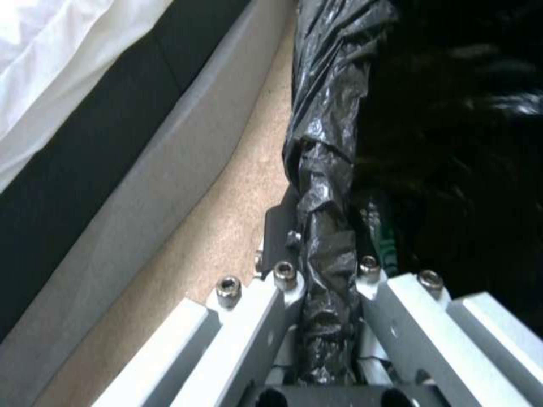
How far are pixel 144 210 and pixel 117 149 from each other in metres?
0.112

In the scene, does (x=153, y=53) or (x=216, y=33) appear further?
(x=216, y=33)

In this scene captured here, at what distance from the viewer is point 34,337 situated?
484mm

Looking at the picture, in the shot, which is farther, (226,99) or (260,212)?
(226,99)

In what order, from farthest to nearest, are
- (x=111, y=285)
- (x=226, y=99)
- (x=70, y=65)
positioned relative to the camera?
(x=226, y=99) → (x=111, y=285) → (x=70, y=65)

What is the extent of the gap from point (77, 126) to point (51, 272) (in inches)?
7.52

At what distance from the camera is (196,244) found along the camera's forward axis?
607 millimetres

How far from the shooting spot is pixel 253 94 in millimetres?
755

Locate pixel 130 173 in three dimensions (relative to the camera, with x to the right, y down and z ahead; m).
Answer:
(-0.271, -0.047, 0.531)

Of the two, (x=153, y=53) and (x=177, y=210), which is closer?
(x=153, y=53)

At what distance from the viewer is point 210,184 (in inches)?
26.88

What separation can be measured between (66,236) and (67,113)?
15.9 cm

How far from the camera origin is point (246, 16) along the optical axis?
69.7 cm

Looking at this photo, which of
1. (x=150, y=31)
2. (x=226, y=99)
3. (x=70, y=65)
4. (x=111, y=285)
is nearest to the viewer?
(x=70, y=65)

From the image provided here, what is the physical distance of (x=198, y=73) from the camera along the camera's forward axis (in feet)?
2.034

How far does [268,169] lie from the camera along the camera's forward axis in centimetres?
63.4

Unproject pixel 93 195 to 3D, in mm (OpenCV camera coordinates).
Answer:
(-313, -13, 482)

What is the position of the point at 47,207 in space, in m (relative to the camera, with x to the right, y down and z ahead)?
(-0.346, 0.002, 0.423)

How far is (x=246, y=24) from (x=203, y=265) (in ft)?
1.507

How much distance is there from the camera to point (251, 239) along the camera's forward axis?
549 millimetres

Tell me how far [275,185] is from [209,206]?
0.166 m

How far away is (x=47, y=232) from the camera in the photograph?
1.421 feet

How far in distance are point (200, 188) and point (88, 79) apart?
11.49 inches
